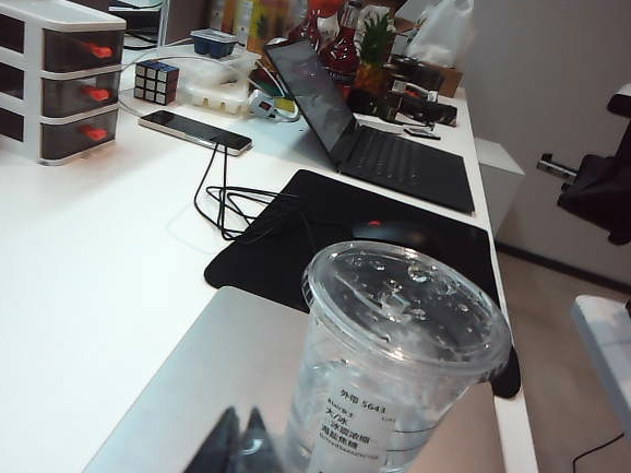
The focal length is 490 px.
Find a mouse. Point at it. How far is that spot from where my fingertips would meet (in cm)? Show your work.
Where the fingertips would meet: pixel (242, 428), depth ≈ 9.5 cm
Mouse: pixel (384, 231), depth ≈ 56.8 cm
Ahead = object depth - fingertip depth = 56.8 - 9.5 = 47.3 cm
Right of the fingertips ≈ 11.7 cm
Down from the fingertips ≈ -3.6 cm
Total distance = √(ahead² + right² + down²) = √(47.3² + 11.7² + (-3.6)²) = 48.9 cm
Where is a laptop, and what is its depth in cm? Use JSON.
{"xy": [370, 154], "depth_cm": 86.0}
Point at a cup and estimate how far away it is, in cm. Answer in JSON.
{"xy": [404, 334], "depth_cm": 20.0}
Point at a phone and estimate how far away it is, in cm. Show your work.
Location: (164, 121)
Edge pixels: (147, 115), (247, 148)
Apparent size = √((247 - 147)² + (148 - 115)²) = 105 px
Actual size ≈ 16.3 cm
Distance from the camera = focal length × actual size / apparent size = 490 × 16.3 / 105 = 76.1 cm
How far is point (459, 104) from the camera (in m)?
1.653
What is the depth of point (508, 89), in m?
2.082
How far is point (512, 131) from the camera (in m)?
2.147
